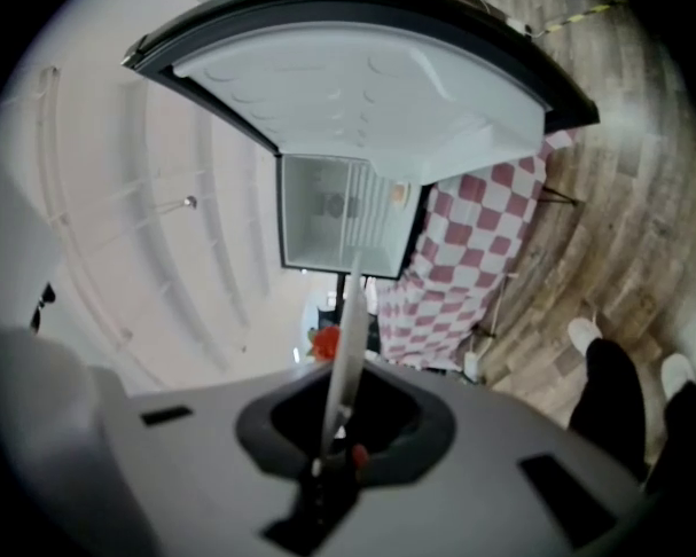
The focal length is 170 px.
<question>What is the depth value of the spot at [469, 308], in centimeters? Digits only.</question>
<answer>60.7</answer>
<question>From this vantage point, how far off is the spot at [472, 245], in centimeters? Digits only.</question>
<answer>44.7</answer>
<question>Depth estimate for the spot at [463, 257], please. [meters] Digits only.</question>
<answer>0.469</answer>
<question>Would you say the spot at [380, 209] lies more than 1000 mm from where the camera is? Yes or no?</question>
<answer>no</answer>
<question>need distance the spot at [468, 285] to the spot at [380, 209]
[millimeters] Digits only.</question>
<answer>459</answer>
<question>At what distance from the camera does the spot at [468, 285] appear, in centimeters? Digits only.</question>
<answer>52.6</answer>
